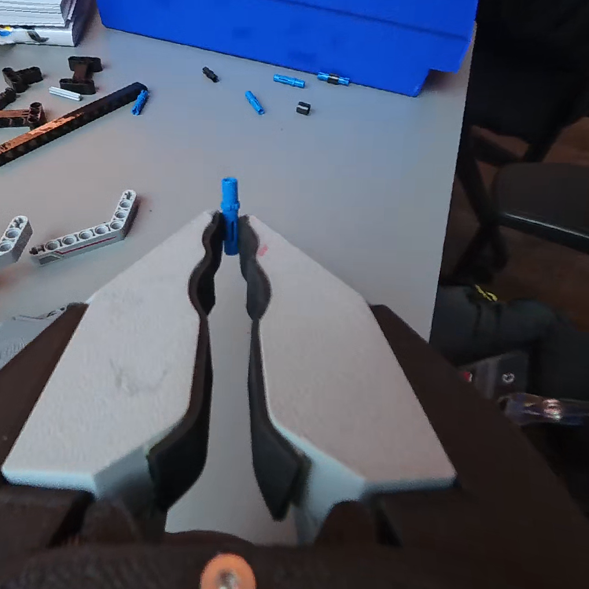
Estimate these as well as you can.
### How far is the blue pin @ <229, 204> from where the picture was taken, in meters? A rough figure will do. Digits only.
0.14

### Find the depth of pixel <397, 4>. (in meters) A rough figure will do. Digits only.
0.30

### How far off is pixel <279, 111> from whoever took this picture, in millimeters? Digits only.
322

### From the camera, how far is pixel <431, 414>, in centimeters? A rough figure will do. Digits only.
8

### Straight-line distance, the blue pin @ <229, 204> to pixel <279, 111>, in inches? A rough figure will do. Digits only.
8

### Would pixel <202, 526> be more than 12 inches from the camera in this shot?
No.

